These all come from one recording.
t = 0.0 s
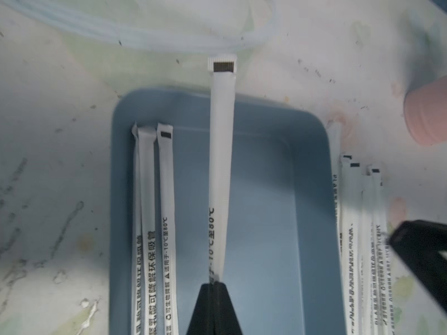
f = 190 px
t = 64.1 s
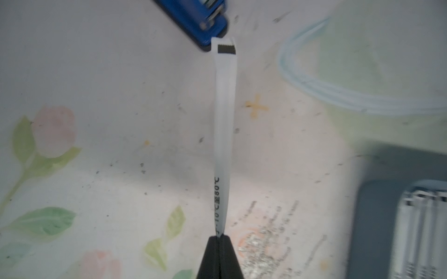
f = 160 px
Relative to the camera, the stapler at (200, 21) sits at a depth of thirteen centimetres.
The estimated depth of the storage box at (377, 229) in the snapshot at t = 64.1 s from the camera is fifteen centimetres.
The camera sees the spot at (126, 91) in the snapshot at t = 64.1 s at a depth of fifteen centimetres.
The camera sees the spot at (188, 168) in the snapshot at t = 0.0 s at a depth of seventeen centimetres.
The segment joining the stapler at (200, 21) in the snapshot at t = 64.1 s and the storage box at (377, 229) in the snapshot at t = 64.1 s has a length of twenty-four centimetres.
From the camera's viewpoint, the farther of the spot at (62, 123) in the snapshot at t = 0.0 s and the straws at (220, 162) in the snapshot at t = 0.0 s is the spot at (62, 123) in the snapshot at t = 0.0 s.
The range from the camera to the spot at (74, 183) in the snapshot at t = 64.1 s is fifteen centimetres.
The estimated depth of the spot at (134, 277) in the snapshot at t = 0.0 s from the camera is fourteen centimetres.
